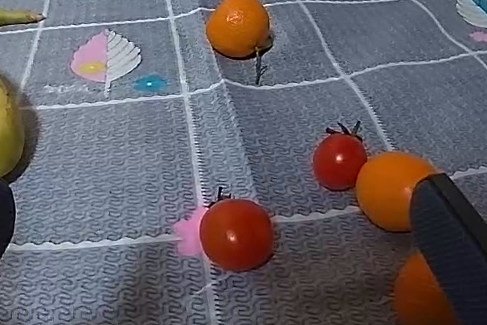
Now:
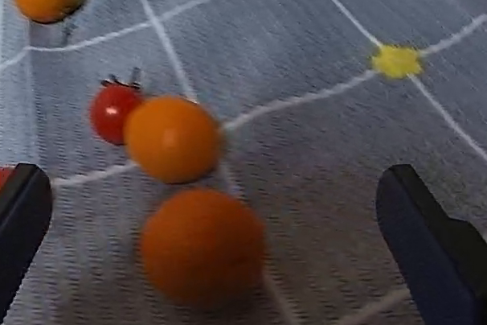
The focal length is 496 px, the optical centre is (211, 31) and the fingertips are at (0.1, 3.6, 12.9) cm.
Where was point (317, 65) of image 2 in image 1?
out of view
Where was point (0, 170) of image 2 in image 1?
[228, 202]
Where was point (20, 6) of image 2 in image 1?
[211, 36]
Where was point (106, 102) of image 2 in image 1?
[333, 149]
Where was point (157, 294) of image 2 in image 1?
out of view
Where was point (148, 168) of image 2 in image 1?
[369, 215]
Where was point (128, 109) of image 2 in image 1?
[359, 159]
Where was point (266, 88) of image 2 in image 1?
[459, 155]
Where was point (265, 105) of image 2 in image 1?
[460, 171]
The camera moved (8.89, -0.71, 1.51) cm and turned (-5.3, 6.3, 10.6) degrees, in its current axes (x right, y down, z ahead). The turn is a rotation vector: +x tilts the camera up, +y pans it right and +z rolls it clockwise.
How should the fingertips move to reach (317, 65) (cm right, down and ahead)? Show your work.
Match in image 1: out of view, so can't triangulate
Depth: about 25.4 cm
Right of the camera: about 5.6 cm
Down from the camera: about 1.8 cm
From the fingertips = (right, down, depth) - fingertips = (5.6, 1.8, 25.4) - (0.1, 3.6, 12.9) = (5.5, -1.8, 12.5) cm
Between the fingers? no
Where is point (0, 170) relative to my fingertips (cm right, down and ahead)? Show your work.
Match in image 1: (228, 202)
Lens distortion: too large to triangulate
Depth: about 18.6 cm
Right of the camera: about -8.7 cm
Down from the camera: about 5.7 cm
From the fingertips = (right, down, depth) - fingertips = (-8.7, 5.7, 18.6) - (0.1, 3.6, 12.9) = (-8.8, 2.1, 5.7) cm
Between the fingers? no
